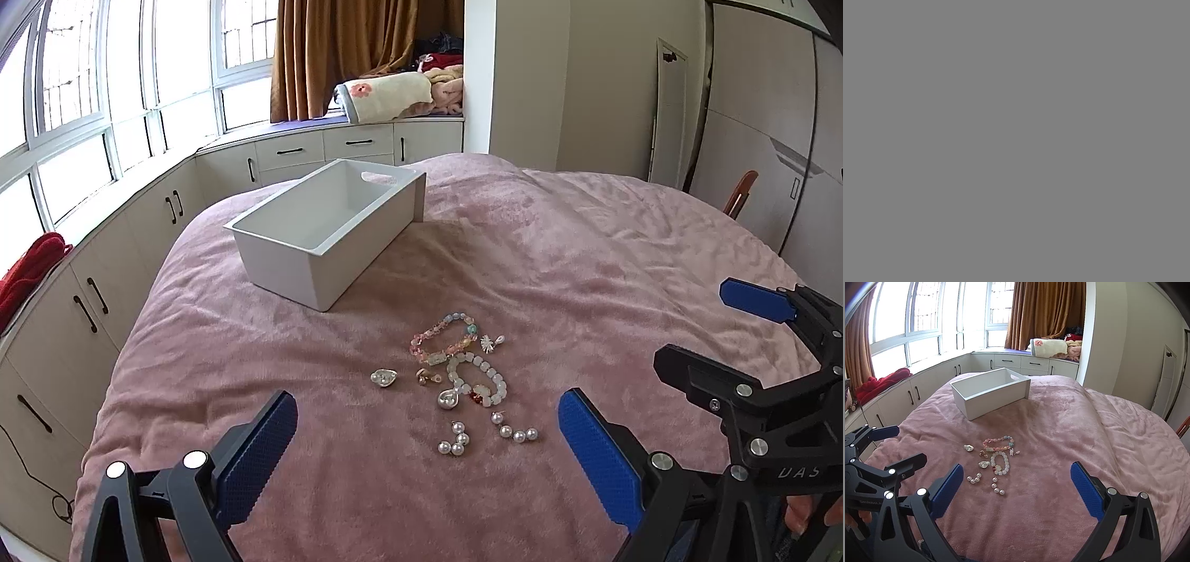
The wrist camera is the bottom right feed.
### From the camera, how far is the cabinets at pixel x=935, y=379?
1.07 metres

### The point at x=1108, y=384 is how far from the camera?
1.11 metres

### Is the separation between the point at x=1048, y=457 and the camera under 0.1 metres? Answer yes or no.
no

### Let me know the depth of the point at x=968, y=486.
0.27 metres

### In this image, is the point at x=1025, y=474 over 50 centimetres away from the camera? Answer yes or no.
no

